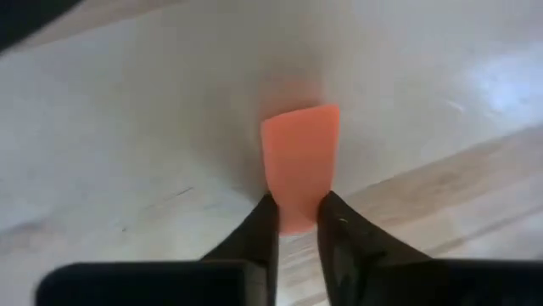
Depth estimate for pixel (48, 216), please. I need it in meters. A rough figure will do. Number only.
0.07
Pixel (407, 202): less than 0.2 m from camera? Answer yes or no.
yes
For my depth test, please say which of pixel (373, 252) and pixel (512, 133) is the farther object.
pixel (512, 133)
